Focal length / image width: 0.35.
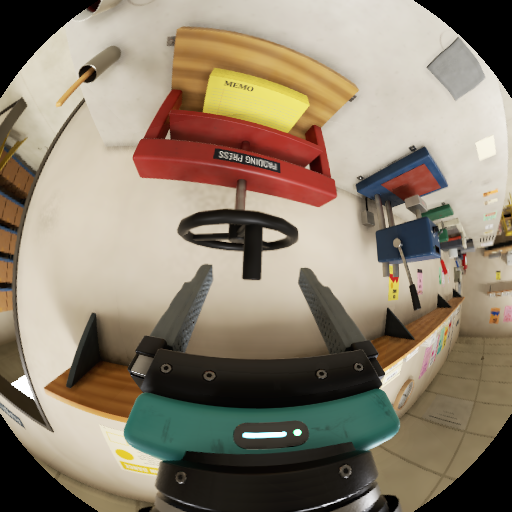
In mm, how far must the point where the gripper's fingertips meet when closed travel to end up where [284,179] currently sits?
209

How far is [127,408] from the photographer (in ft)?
0.687

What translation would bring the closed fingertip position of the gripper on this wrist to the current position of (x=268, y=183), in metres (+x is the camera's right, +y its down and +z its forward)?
(0.022, -0.149, 0.144)

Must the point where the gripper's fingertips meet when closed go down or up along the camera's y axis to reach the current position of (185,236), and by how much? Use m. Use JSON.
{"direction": "up", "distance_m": 0.048}

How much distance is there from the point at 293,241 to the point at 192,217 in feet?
0.501

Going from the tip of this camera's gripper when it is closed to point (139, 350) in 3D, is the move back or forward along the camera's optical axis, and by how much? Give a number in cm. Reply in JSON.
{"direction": "back", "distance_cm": 10.8}

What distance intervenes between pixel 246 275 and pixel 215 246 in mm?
178

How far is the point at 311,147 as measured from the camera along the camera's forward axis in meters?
0.321

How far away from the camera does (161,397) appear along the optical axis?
3.7cm

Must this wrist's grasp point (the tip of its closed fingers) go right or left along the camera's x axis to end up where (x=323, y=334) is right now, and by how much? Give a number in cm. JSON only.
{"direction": "right", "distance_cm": 4.1}

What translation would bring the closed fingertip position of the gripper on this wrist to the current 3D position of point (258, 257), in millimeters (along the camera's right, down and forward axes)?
(2, -15, 33)

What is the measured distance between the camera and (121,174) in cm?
44.9

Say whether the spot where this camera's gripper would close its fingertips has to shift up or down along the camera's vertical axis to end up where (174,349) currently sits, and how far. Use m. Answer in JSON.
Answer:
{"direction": "down", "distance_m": 0.027}

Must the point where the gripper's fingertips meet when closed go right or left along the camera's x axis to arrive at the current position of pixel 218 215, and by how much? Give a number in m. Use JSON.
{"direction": "left", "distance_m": 0.042}

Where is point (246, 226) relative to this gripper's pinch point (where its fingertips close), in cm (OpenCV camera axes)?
(-1.1, -5.1, 4.1)

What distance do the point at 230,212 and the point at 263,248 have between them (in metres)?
0.171

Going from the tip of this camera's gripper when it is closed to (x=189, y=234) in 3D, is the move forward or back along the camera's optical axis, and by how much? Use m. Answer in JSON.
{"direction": "forward", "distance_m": 0.113}

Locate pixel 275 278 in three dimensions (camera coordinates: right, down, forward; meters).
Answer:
(0.063, 0.073, 0.584)

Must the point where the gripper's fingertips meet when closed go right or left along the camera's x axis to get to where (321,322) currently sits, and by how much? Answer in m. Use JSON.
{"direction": "right", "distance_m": 0.042}

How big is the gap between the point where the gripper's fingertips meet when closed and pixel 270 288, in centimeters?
41.8
